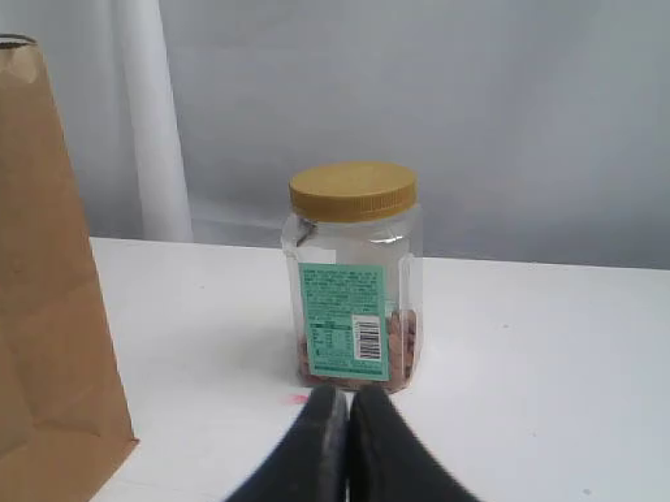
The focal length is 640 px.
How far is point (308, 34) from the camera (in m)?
0.78
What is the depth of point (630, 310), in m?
0.59
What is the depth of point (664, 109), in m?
0.69
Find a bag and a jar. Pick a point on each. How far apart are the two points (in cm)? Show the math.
Bag: at (0, 340), depth ≈ 33.5 cm
Jar: at (355, 278), depth ≈ 44.8 cm
Offset across the image ≈ 19.0 cm
Depth offset = 44.8 - 33.5 = 11.3 cm
Distance = √(offset across the image² + depth offset²) = √(19.0² + 11.3²) = 22.1 cm
